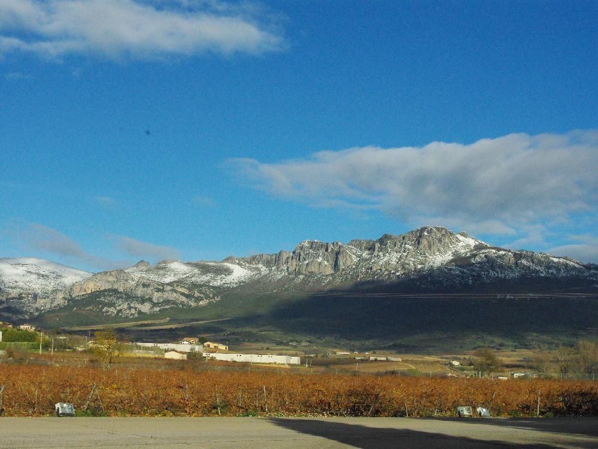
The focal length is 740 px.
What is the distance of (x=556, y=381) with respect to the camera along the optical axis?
49.6m

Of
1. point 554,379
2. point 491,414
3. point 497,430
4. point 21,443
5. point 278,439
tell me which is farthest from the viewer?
point 554,379

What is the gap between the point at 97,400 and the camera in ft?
99.1

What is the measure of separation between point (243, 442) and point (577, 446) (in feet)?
36.0

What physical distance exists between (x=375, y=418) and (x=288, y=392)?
4.37 metres

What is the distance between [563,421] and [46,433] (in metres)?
25.4

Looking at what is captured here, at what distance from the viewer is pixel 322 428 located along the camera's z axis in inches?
1078

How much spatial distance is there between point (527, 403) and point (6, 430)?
29622 mm

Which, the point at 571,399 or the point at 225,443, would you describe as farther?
the point at 571,399

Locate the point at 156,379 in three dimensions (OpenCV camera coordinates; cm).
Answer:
(-657, 712, 3419)

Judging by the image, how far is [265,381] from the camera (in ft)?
119

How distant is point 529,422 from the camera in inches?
1387

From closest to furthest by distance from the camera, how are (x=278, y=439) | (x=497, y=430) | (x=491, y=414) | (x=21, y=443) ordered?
(x=21, y=443) < (x=278, y=439) < (x=497, y=430) < (x=491, y=414)

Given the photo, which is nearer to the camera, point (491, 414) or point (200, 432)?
point (200, 432)

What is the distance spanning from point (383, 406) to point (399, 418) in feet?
5.71

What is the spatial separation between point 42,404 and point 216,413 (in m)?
7.58

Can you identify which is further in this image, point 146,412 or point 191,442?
point 146,412

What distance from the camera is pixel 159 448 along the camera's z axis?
19.9 metres

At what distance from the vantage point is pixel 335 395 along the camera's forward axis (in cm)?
3609

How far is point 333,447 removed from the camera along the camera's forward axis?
71.3 feet

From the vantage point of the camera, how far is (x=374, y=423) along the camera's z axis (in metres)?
30.6

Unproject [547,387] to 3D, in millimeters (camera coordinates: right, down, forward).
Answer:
(14483, 9463, 43250)

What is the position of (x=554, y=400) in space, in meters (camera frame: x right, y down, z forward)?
(14.64, 10.05, 42.50)
